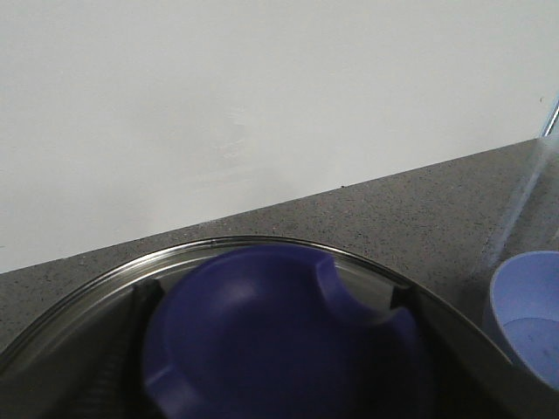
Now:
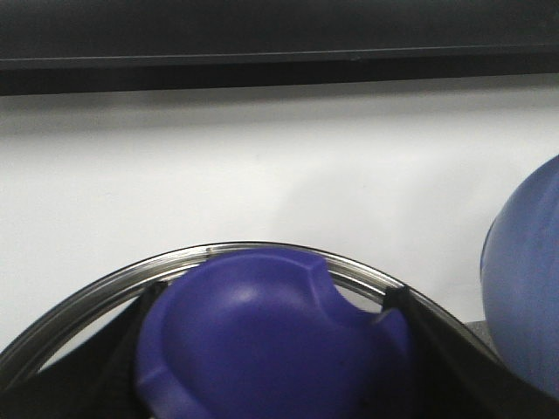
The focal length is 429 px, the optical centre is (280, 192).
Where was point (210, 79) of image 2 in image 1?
out of view
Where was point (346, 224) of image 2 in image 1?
out of view
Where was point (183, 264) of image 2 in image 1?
moved
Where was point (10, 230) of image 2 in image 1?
out of view
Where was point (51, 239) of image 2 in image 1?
out of view
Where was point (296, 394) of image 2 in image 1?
moved
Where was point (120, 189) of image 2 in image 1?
out of view
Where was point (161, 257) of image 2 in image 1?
moved
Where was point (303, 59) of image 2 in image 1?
out of view
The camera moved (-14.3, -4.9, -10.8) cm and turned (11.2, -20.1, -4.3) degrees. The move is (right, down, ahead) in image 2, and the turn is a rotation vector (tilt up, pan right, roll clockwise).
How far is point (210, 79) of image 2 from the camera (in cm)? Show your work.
In image 1: out of view, so can't triangulate
Estimated depth: about 28.8 cm
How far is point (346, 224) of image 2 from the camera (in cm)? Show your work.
In image 1: out of view, so can't triangulate
Estimated depth: about 43.3 cm
